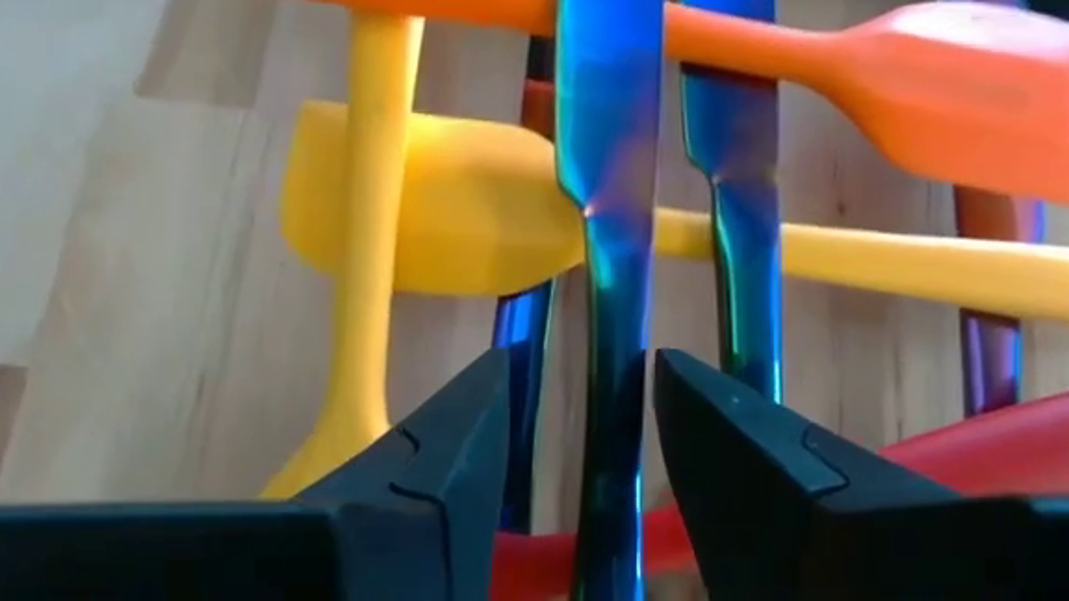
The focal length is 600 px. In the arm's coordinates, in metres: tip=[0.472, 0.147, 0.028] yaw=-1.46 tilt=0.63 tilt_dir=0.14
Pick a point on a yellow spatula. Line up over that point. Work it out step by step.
Yellow spatula: at (429, 193)
Going straight down, the gripper lands at: (590, 368)
Error right in the picture ≈ -0.031 m
Error up in the picture ≈ 0.035 m
Picture right, in the arm's axes = (cos(yaw), sin(yaw)) = (cos(-1.46), sin(-1.46)) = (0.111, -0.994)
Picture up, in the arm's axes = (-sin(yaw), cos(yaw)) = (0.994, 0.111)
Move = error right × picture right + error up × picture up = -0.031 × (0.111, -0.994) + 0.035 × (0.994, 0.111) = (0.031, 0.035) m
New position = tip + move = (0.472, 0.147) + (0.031, 0.035) = (0.503, 0.182) m
Distance to move = √(0.031² + 0.035²) = 0.047 m
Lined up before moving (within 0.02 m)? 0.047 ≥ 0.02, so no
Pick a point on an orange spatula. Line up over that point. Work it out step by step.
Orange spatula: at (932, 84)
Going straight down, the gripper lands at: (590, 368)
Error right in the picture ≈ 0.068 m
Error up in the picture ≈ 0.055 m
Picture right, in the arm's axes = (cos(yaw), sin(yaw)) = (cos(-1.46), sin(-1.46)) = (0.111, -0.994)
Picture up, in the arm's axes = (-sin(yaw), cos(yaw)) = (0.994, 0.111)
Move = error right × picture right + error up × picture up = 0.068 × (0.111, -0.994) + 0.055 × (0.994, 0.111) = (0.062, -0.061) m
New position = tip + move = (0.472, 0.147) + (0.062, -0.061) = (0.534, 0.086) m
Distance to move = √(0.062² + (-0.061)²) = 0.087 m
Lined up before moving (within 0.02 m)? 0.087 ≥ 0.02, so no
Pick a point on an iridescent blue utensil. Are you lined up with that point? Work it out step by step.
Iridescent blue utensil: at (605, 212)
Going straight down, the gripper lands at: (590, 368)
Error right in the picture ≈ 0.003 m
Error up in the picture ≈ 0.026 m
Picture right, in the arm's axes = (cos(yaw), sin(yaw)) = (cos(-1.46), sin(-1.46)) = (0.111, -0.994)
Picture up, in the arm's axes = (-sin(yaw), cos(yaw)) = (0.994, 0.111)
Move = error right × picture right + error up × picture up = 0.003 × (0.111, -0.994) + 0.026 × (0.994, 0.111) = (0.026, 0.000) m
New position = tip + move = (0.472, 0.147) + (0.026, 0.000) = (0.498, 0.147) m
Distance to move = √(0.026² + 0.000²) = 0.026 m
Lined up (within 0.02 m)? 0.026 ≥ 0.02, so no
